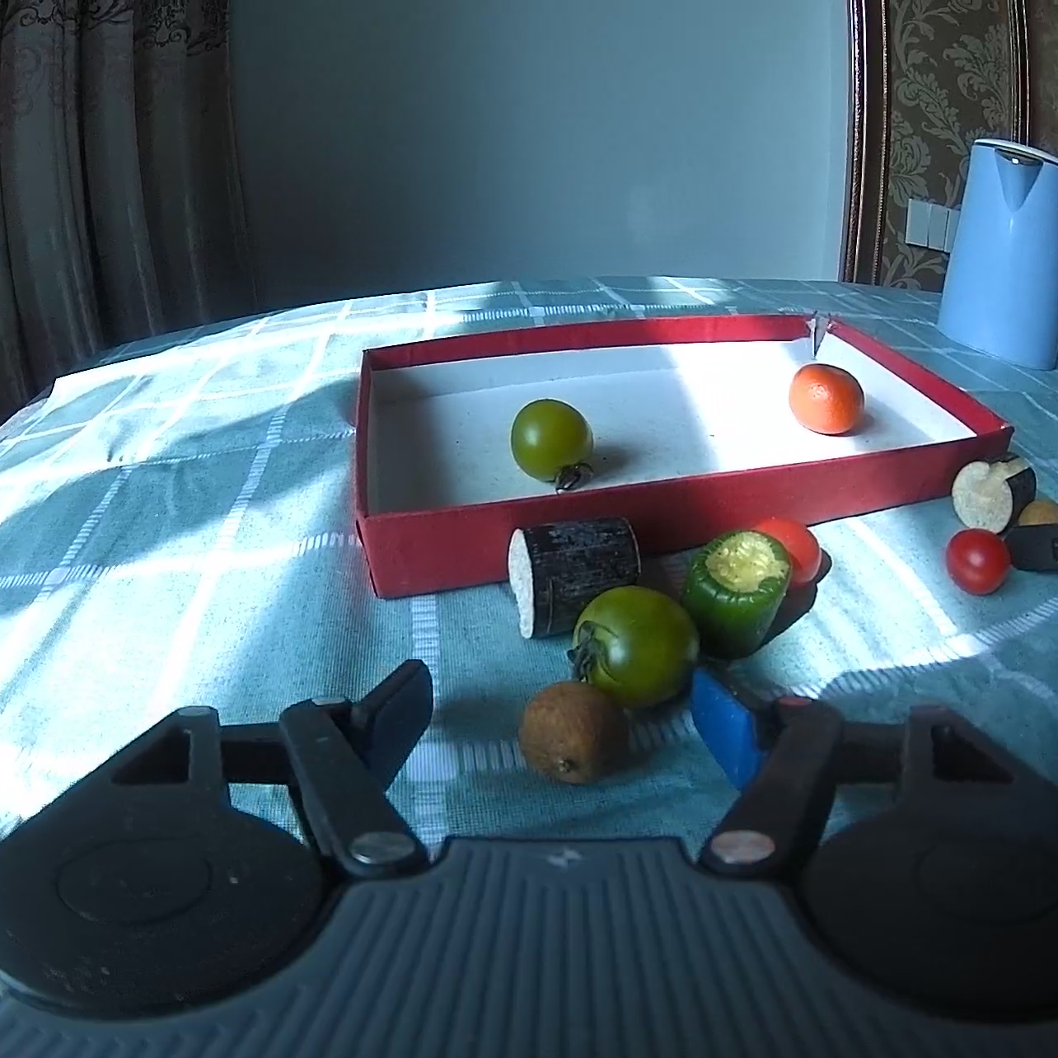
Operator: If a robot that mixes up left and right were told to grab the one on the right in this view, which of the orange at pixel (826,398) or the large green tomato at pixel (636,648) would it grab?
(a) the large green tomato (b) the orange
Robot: a
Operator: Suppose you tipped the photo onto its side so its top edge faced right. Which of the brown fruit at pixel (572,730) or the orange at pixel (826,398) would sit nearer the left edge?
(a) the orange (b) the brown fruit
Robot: b
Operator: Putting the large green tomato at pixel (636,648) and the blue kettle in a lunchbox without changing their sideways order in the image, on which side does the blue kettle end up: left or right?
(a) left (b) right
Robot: b
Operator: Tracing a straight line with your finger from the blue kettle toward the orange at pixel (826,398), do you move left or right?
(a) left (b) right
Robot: a
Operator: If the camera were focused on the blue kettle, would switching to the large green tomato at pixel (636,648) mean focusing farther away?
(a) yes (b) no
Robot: b
